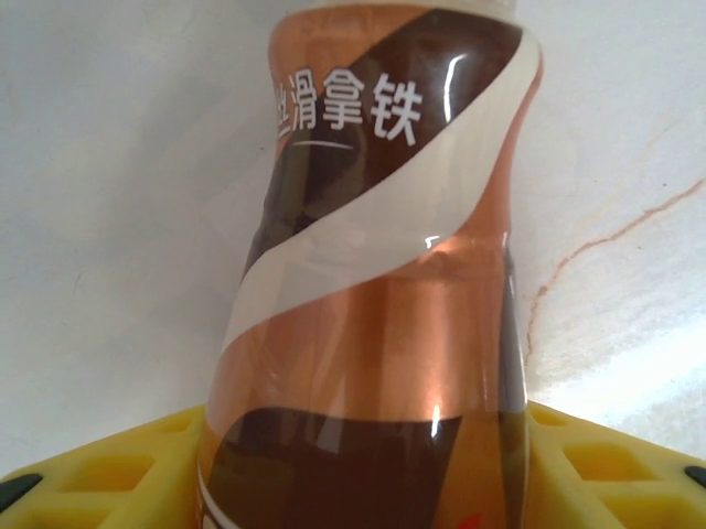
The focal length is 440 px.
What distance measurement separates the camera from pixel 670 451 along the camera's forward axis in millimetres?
68

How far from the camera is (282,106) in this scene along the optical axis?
0.07 meters

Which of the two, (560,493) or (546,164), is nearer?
(560,493)

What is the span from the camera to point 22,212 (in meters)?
0.11

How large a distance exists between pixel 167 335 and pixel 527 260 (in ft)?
0.30

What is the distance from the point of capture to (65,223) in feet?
0.36

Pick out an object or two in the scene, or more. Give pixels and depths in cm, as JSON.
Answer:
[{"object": "brown bottle", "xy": [375, 331], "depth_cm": 5.6}]

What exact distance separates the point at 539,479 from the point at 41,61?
0.13 m

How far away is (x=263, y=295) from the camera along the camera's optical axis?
6.3 cm

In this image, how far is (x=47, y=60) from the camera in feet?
0.32

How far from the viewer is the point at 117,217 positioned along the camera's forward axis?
0.11m

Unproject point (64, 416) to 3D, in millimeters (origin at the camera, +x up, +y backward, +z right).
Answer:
(-44, -123, -83)

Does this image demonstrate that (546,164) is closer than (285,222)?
No

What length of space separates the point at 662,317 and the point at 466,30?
0.255 ft

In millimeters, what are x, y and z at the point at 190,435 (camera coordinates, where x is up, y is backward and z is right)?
(-30, -76, -29)

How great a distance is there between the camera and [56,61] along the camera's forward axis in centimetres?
9.9

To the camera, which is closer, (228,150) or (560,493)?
(560,493)

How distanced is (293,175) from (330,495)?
44 millimetres
